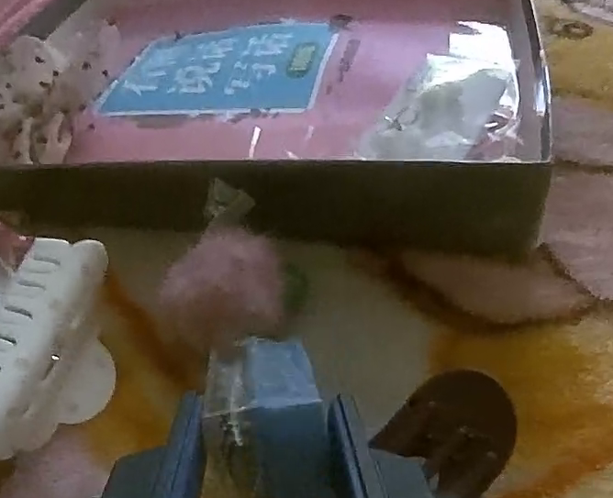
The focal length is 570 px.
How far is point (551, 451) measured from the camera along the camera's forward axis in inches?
5.42

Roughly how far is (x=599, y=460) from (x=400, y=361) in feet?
0.221

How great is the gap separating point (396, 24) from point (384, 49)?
0.110 feet

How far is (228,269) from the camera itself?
16.3cm

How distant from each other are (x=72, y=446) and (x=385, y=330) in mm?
105

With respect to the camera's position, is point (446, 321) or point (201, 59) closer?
point (446, 321)

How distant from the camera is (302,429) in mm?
108

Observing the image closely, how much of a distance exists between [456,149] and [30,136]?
7.79 inches

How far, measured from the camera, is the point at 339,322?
17.9 centimetres

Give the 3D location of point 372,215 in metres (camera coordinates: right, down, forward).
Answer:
(0.021, -0.011, 0.183)

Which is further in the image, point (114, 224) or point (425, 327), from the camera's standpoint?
point (114, 224)

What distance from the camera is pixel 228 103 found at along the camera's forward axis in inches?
10.49

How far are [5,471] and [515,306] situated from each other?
0.569ft

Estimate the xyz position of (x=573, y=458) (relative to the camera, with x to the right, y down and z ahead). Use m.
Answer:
(0.074, 0.056, 0.135)

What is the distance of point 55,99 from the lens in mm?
257

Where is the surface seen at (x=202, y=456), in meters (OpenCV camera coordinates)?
(-0.020, 0.040, 0.102)

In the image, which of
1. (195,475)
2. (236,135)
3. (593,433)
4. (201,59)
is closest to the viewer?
(195,475)

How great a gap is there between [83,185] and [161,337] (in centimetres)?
6.8

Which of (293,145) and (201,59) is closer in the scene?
(293,145)

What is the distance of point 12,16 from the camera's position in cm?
44.5

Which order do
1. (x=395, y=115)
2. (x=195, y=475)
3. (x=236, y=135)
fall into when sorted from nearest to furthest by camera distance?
(x=195, y=475) < (x=395, y=115) < (x=236, y=135)

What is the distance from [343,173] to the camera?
171 millimetres

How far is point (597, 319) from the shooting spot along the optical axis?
0.164 m
